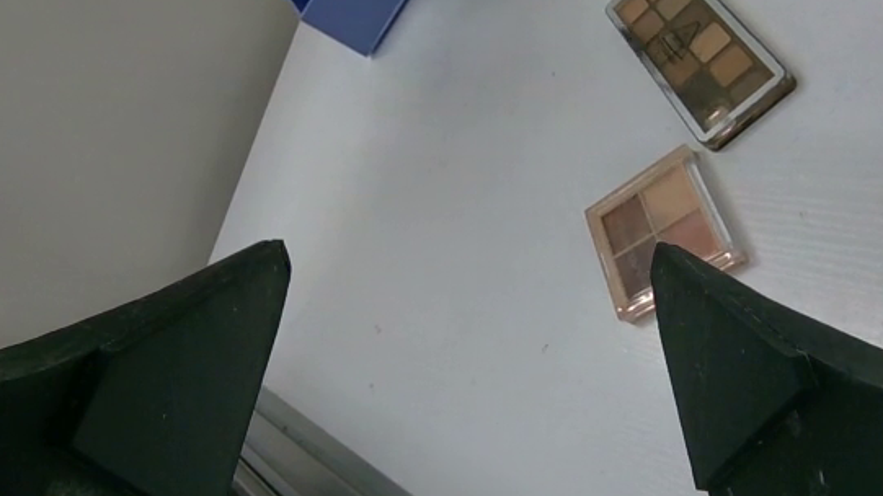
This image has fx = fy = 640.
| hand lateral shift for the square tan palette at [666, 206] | right by 9.3 cm |
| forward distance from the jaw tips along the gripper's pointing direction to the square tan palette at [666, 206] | 11.4 cm |
